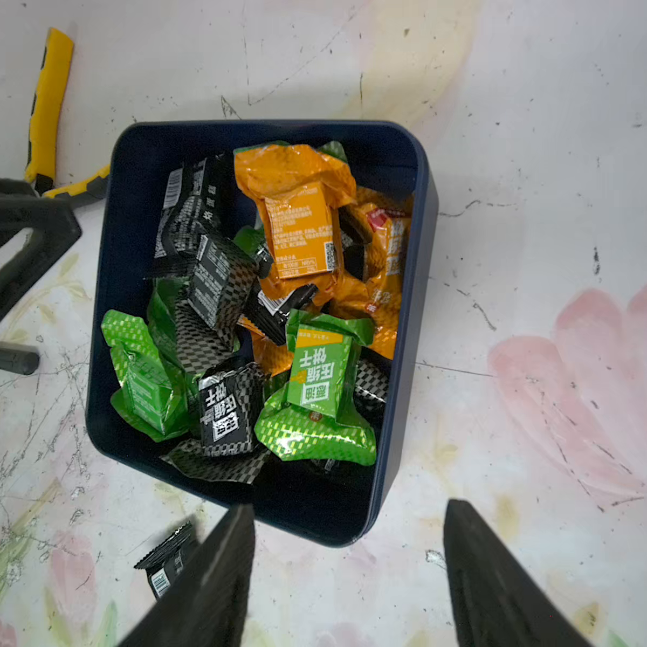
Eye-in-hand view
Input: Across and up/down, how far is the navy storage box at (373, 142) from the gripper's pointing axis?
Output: 0.5 inches right, 3.1 inches up
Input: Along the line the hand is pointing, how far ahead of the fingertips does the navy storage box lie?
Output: approx. 5.5 inches
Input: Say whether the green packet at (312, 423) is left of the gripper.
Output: yes
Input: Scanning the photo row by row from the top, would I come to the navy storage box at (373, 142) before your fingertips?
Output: yes
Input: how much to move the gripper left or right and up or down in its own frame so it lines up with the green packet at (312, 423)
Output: 0.7 inches left, 1.8 inches down
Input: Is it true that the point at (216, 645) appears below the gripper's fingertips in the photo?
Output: yes
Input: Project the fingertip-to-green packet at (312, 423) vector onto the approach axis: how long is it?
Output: approx. 3.4 inches
